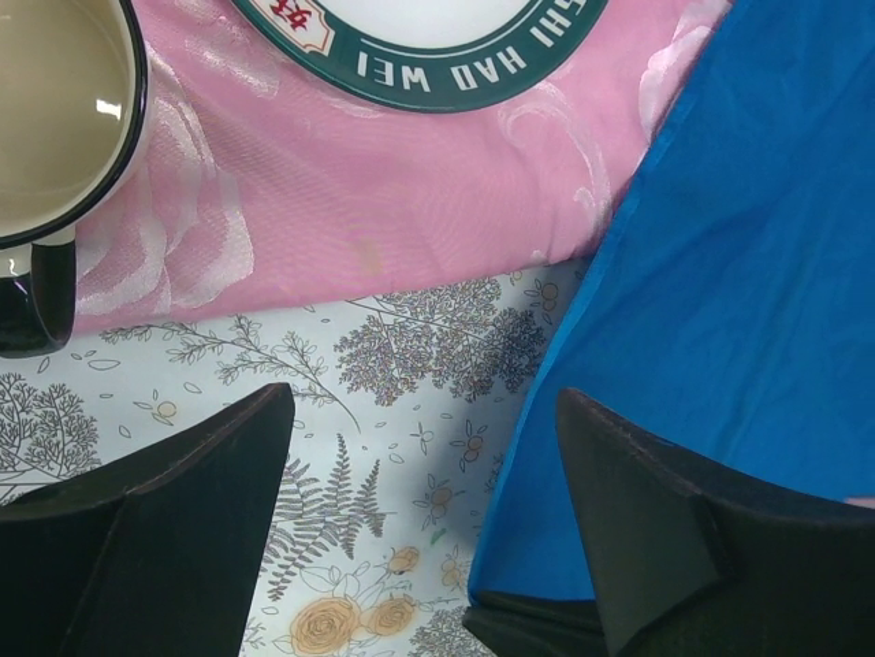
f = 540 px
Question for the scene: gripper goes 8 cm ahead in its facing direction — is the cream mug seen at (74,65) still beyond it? yes
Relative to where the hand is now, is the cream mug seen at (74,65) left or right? left
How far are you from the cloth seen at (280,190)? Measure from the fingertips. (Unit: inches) 4.6 in
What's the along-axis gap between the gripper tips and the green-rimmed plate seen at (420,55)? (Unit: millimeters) 152 mm
